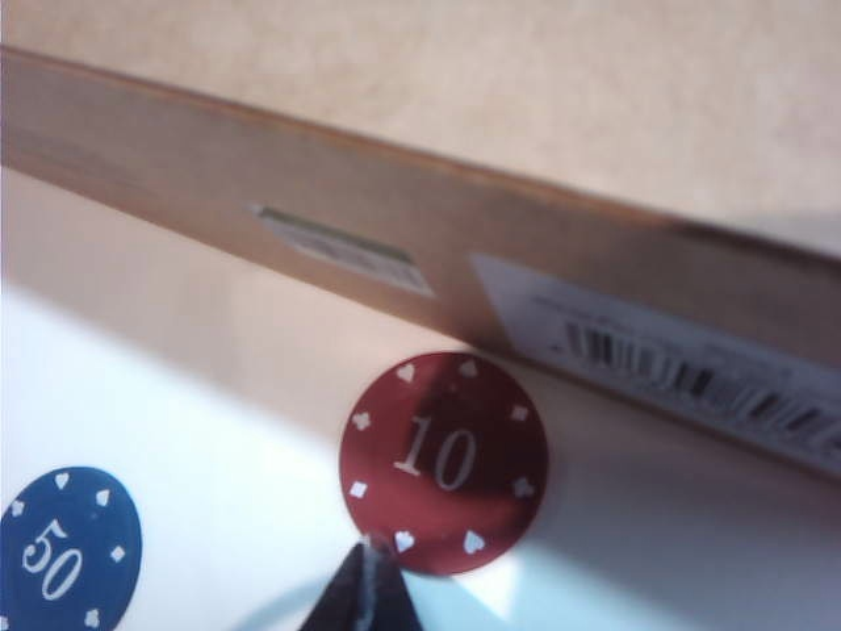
Taken left-right from the claw, the long brown cardboard box @ (394, 210) is located 0.005 metres to the right.
The TCP, moving up or down in the tool frame to center on the long brown cardboard box @ (394, 210), needs to go 0.057 metres up.
